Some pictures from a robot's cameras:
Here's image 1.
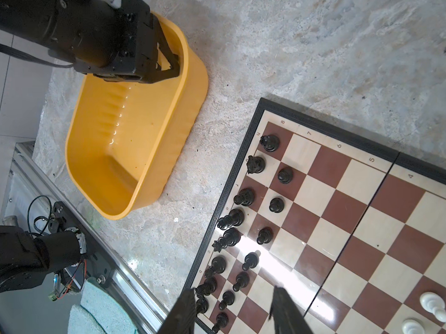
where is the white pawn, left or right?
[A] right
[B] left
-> A
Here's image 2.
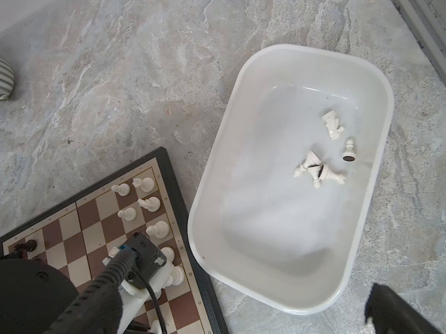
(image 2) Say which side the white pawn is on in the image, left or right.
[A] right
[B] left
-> B
